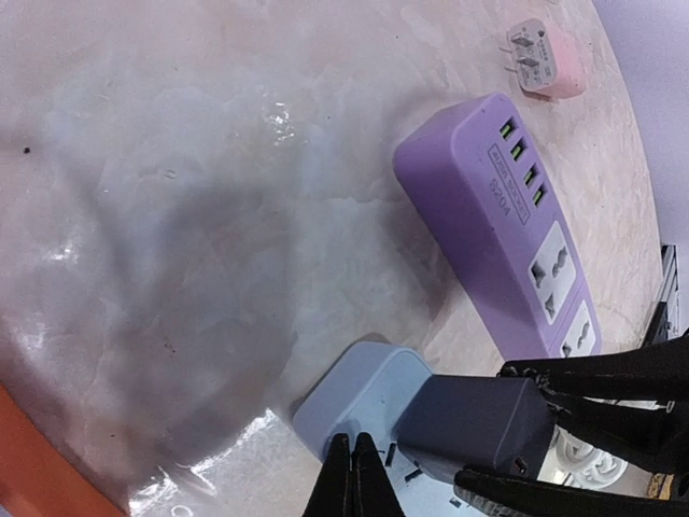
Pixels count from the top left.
### Compared with the spot at (420,317), is the spot at (177,320) closer to the camera? Reply YES or NO.
YES

### Estimate depth: the spot at (632,341). I need it in cm.
30.5

### In terms of distance from the camera, does the pink plug located at (548,65) exceed the dark grey plug located at (480,422)? Reply YES or NO.
YES

### Tell me which of the spot at (29,139) and the spot at (365,252) is more distant from the lens.
spot at (365,252)

### What depth would a depth sensor at the camera report for the spot at (295,38)? I need it in cm.
11.8

### I need to know if the spot at (215,299) is closer than 30 cm to the camera. Reply YES or NO.
YES

